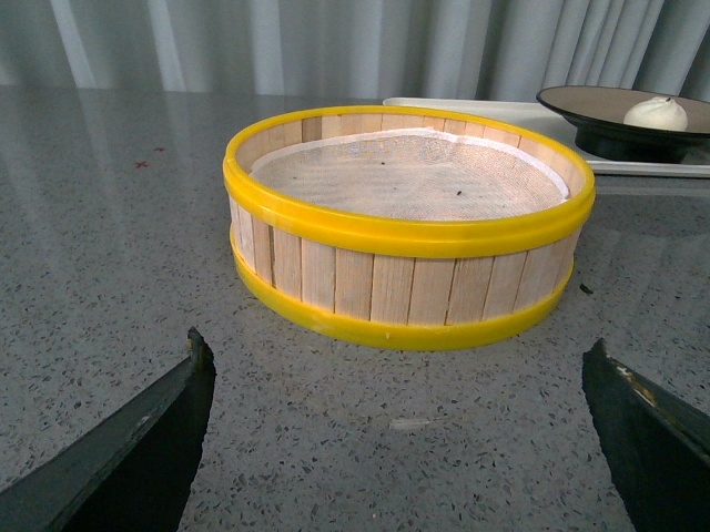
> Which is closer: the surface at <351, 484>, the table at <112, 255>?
the surface at <351, 484>
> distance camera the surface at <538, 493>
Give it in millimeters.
roughly 153 millimeters
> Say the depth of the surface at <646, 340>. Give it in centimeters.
roughly 22.9 centimeters
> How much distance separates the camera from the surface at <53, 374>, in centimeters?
roughly 19.0 centimeters
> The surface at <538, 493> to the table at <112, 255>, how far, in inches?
roughly 10.3 inches
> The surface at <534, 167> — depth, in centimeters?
roughly 31.1 centimeters
